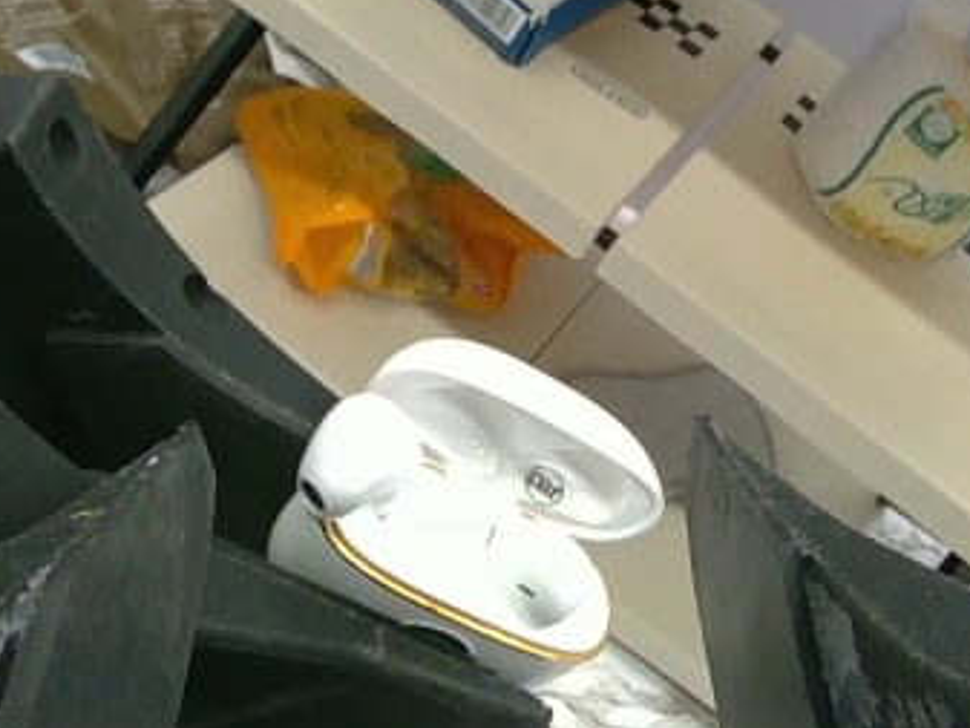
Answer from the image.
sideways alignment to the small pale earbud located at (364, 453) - 1.3 centimetres left
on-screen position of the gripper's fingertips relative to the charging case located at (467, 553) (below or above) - above
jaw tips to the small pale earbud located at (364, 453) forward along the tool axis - 1.2 centimetres
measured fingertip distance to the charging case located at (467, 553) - 3.2 centimetres
